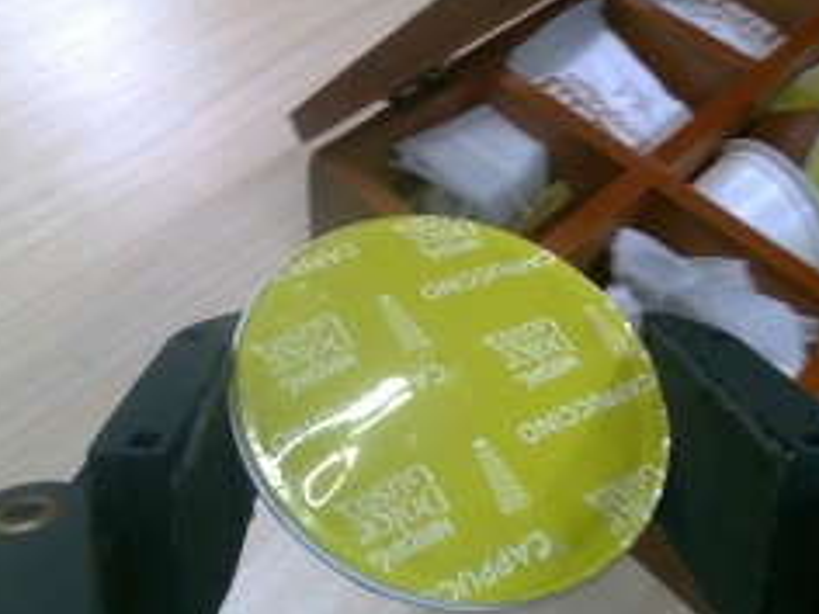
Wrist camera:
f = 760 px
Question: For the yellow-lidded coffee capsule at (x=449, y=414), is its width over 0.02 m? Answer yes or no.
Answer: yes

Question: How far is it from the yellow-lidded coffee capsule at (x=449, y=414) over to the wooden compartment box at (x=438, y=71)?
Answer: 0.170 m

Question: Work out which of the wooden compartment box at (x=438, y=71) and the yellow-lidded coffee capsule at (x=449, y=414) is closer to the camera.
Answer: the yellow-lidded coffee capsule

